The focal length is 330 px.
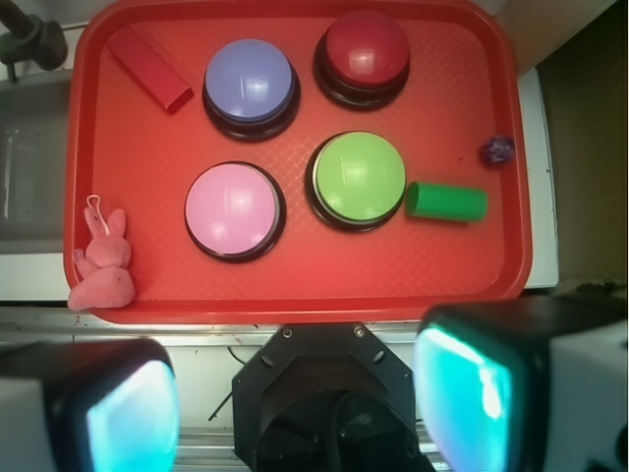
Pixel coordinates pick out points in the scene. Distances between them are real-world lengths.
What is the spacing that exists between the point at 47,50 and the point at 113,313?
25.7 cm

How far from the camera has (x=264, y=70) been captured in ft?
0.854

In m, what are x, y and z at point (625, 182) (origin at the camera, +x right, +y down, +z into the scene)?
(0.261, -0.047, 0.229)

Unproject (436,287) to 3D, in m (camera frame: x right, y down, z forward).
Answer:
(0.124, 0.042, 0.289)

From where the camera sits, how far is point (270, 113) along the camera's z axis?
265mm

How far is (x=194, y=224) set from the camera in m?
0.259

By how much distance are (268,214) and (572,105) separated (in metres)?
0.295

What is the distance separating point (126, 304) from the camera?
269 mm

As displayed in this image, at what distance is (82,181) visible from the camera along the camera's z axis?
279 mm

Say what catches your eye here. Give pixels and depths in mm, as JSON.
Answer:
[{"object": "green button", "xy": [359, 177], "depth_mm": 258}, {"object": "red block", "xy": [150, 70], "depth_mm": 286}, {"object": "red tray", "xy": [139, 148], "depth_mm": 292}, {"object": "small dark green cylinder", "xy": [447, 200], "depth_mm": 264}, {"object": "pink plush rabbit", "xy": [104, 267], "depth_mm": 261}, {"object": "tiny purple ball", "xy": [497, 150], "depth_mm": 274}]

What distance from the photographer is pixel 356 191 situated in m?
0.258

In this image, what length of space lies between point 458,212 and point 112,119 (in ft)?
1.055

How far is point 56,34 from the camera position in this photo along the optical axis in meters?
0.285

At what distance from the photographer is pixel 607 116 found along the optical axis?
23.9 cm

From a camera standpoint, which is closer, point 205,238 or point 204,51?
point 205,238

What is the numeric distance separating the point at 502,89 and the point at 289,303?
0.279 metres
